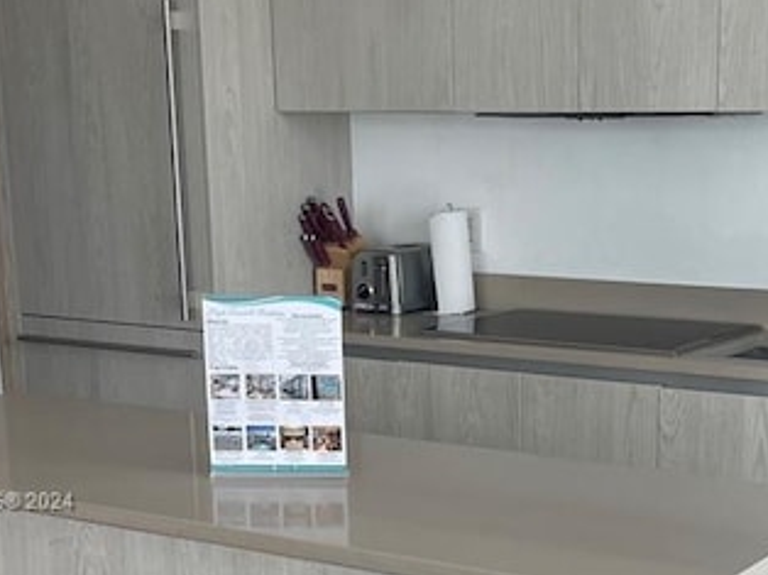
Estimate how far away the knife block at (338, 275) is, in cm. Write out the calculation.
Edge pixels: (357, 235), (340, 303)
Real size ~ 20.7 cm
Size in the image = sqrt((357 - 340)**2 + (303 - 235)**2) = 70 px
Focal length ~ 1530 px
Depth = focal length * real size / size in the image = 1530 * 20.7 / 70 = 452.4 cm
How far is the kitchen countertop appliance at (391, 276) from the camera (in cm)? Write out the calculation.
Edge pixels: (348, 280), (433, 280)
Real size ~ 24.8 cm
Size in the image = 433 - 348 = 85 px
Depth = focal length * real size / size in the image = 1530 * 24.8 / 85 = 446.4 cm
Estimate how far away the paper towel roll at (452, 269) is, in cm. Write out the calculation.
Edge pixels: (448, 207), (456, 317)
Real size ~ 32.0 cm
Size in the image = sqrt((456 - 448)**2 + (317 - 207)**2) = 110 px
Depth = focal length * real size / size in the image = 1530 * 32.0 / 110 = 445.1 cm
